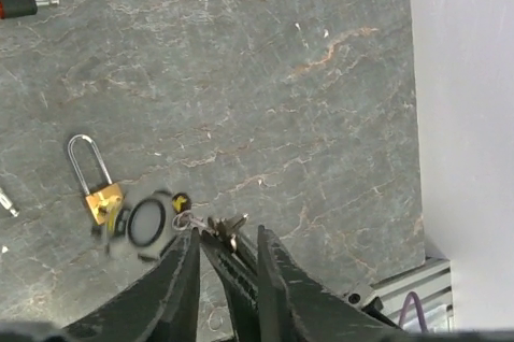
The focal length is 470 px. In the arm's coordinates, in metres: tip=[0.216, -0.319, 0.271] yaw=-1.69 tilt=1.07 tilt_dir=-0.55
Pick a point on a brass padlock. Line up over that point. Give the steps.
Brass padlock: pixel (102, 196)
Where the gripper would land: (26, 220)
Gap right in the image ≈ 0.056 m
Gap up in the image ≈ 0.019 m
Image right, in the arm's axes = (cos(yaw), sin(yaw)) = (cos(-1.69), sin(-1.69)) = (-0.119, -0.993)
Image up, in the arm's axes = (-sin(yaw), cos(yaw)) = (0.993, -0.119)
Move = gap right · image right + gap up · image up = 0.056 · (-0.119, -0.993) + 0.019 · (0.993, -0.119) = (0.012, -0.058) m
Target = tip + move = (0.216, -0.319) + (0.012, -0.058) = (0.228, -0.377) m
Length of the move = √(0.012² + (-0.058)²) = 0.059 m
Lined up before the move (within 0.02 m)? 0.059 ≥ 0.02, so no
